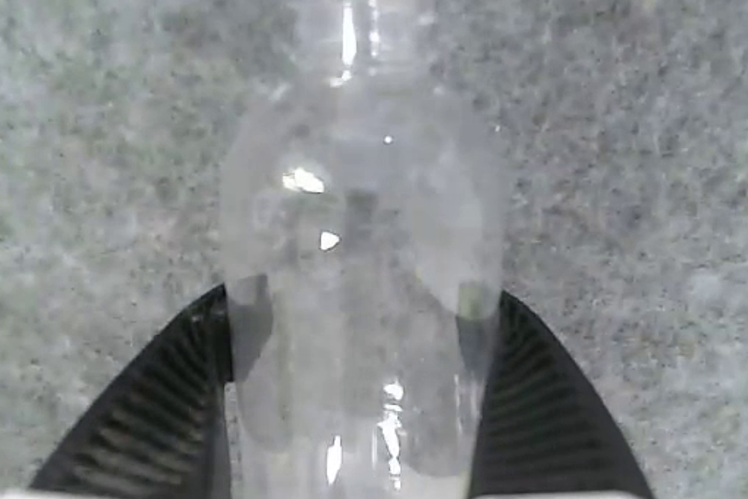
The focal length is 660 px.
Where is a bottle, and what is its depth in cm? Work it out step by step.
Pixel: (363, 185)
Edges: (223, 254), (500, 254)
Size in the image = 500 - 223 = 277 px
Actual size ≈ 5.7 cm
Depth = focal length · actual size / size in the image = 660 · 5.7 / 277 = 13.6 cm
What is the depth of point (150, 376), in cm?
10.1
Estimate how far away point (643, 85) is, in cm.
13.8
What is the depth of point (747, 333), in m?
0.159
